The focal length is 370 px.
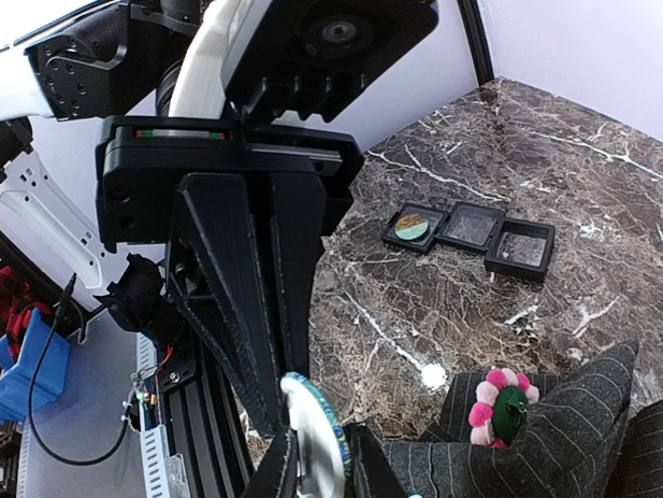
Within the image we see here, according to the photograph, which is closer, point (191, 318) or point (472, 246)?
point (191, 318)

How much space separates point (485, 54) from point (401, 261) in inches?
20.85

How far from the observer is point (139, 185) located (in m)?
0.101

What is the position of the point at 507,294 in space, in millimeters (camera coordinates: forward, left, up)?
(359, -187, -47)

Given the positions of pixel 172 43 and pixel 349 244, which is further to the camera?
pixel 349 244

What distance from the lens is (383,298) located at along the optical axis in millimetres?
421

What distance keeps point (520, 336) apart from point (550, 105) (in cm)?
44.9

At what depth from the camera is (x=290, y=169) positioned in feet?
0.390

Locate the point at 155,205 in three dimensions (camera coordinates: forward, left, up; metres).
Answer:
(0.112, 0.058, 0.014)

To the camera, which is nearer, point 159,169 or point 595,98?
point 159,169

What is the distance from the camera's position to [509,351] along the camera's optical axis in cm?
31.7

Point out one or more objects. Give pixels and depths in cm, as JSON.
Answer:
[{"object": "white disc", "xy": [314, 436], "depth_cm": 8.3}]

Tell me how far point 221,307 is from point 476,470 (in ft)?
0.420

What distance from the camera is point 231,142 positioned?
4.54 inches

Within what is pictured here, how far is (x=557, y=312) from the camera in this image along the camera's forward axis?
319 mm

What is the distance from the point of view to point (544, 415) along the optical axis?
0.138m

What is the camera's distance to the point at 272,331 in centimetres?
10.2

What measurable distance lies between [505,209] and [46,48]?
0.489 metres
